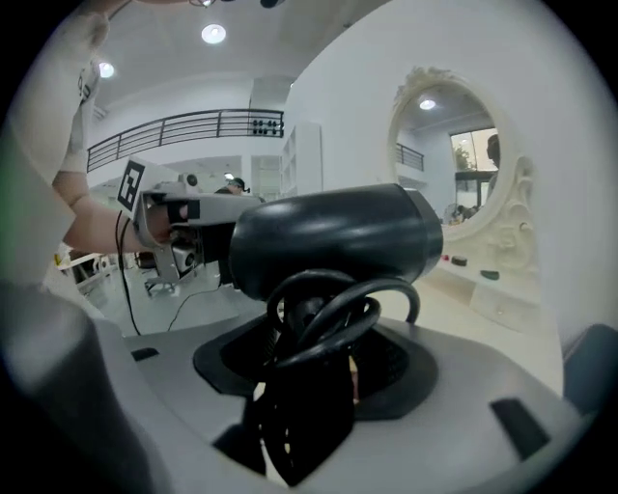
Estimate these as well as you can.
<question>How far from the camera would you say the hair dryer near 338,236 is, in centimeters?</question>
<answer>8.8 cm</answer>
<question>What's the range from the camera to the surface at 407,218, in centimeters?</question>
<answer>8.7 cm</answer>
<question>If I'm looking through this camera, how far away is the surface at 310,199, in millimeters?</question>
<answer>97 mm</answer>
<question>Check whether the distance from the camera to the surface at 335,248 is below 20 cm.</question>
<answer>yep</answer>
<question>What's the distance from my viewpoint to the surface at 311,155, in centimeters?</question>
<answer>127.9 cm</answer>
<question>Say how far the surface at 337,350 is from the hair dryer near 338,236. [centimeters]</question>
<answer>6.5 cm</answer>
